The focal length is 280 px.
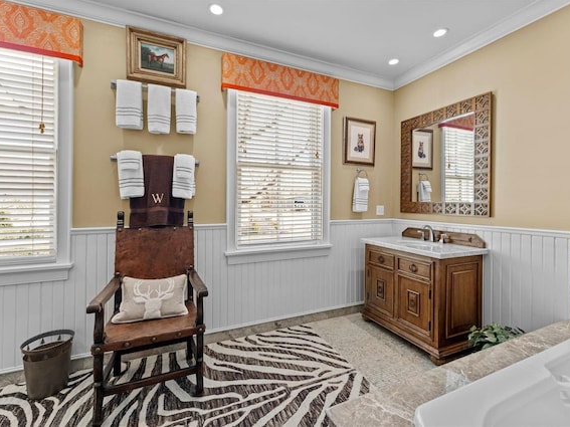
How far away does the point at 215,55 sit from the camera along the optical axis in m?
2.58

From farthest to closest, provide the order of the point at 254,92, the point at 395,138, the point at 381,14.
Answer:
the point at 395,138 → the point at 254,92 → the point at 381,14

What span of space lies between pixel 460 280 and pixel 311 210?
5.02 feet

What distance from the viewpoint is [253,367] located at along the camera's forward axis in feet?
7.19

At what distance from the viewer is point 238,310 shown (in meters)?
2.71

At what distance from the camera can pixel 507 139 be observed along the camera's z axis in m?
2.32

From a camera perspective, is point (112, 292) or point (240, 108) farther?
point (240, 108)

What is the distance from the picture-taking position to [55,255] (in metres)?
2.12

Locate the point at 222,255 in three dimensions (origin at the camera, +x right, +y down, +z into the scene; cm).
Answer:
(-59, 40, 264)

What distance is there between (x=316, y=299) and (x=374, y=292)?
2.06 ft

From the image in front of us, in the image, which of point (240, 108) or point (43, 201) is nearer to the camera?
point (43, 201)

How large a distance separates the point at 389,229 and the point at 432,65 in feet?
6.13

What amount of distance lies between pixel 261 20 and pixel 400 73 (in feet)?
6.01

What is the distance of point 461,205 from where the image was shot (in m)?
2.66

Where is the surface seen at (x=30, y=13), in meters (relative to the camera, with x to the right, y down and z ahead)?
(-1.81, -1.42, 1.99)

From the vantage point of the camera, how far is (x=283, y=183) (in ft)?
9.60

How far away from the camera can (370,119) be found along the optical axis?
3336mm

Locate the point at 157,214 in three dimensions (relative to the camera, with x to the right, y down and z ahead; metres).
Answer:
(-1.06, 0.01, 2.33)

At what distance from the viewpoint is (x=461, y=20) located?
230 cm

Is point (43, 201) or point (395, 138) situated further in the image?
point (395, 138)

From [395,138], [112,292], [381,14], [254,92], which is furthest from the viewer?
[395,138]

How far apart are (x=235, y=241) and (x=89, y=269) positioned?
3.88 ft

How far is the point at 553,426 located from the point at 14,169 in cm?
339
